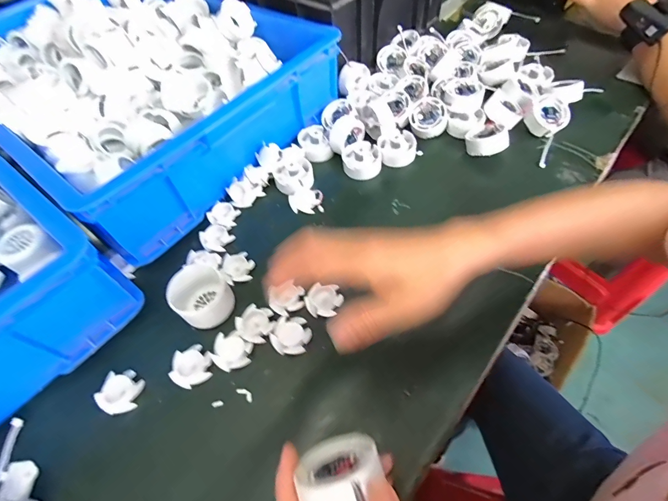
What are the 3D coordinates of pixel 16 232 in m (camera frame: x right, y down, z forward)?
(-0.381, -0.022, 0.421)

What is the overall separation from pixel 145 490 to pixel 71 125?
45.5cm

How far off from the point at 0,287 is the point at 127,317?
17.0 centimetres

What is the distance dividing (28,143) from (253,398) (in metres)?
0.41

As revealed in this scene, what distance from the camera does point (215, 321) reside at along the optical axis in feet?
1.27

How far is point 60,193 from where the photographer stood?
13.94 inches

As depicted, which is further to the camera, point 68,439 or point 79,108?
point 79,108

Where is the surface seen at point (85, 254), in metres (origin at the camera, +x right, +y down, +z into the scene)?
(-0.229, 0.003, 0.324)

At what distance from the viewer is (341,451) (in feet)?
0.76

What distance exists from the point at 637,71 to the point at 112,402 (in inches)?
34.46

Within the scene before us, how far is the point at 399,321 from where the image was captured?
0.809 ft

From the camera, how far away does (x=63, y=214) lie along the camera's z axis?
1.105 ft

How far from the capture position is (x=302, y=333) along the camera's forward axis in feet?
1.23

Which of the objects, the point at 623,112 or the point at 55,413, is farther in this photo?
the point at 623,112

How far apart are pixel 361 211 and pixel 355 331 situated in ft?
0.83

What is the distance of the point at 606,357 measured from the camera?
0.98 meters

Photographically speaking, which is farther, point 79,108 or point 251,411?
point 79,108

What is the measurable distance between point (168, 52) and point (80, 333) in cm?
42.2

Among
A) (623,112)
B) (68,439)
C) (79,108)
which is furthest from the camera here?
(623,112)

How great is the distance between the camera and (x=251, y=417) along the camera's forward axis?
342 millimetres

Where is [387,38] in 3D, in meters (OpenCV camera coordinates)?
(0.099, -0.393, 0.651)

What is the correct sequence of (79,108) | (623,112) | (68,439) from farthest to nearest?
1. (623,112)
2. (79,108)
3. (68,439)

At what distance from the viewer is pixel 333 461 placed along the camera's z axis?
0.22 metres
